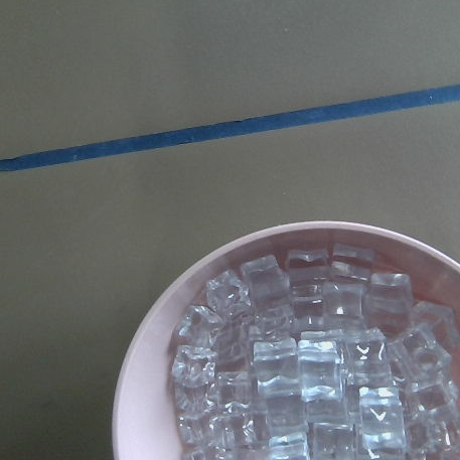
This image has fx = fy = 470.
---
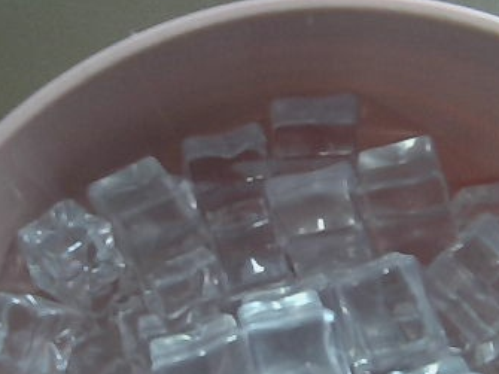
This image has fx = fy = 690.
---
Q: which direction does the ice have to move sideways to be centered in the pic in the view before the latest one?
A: left
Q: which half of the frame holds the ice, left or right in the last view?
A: left
